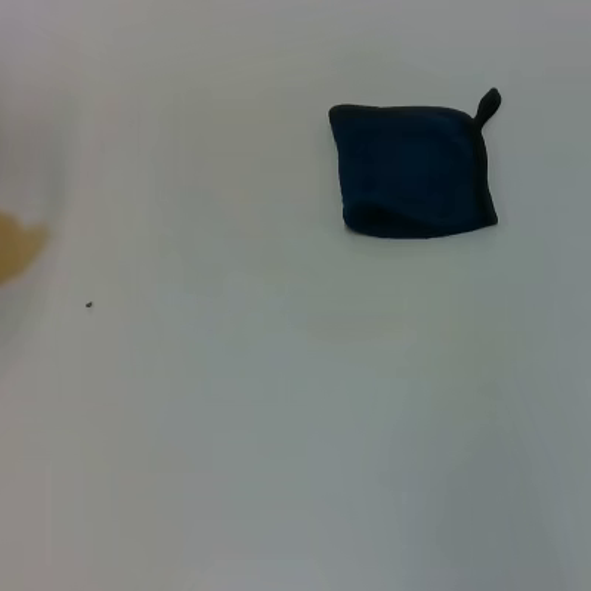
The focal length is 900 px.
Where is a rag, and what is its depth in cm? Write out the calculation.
Location: (415, 166)
Edges: (339, 176), (486, 161)
Apparent size = √((486 - 339)² + (176 - 161)²) = 148 px
True size ≈ 10.6 cm
Depth = focal length × true size / apparent size = 900 × 10.6 / 148 = 64.5 cm
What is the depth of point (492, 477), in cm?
51.5
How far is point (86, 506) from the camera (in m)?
0.51
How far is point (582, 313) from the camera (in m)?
0.58
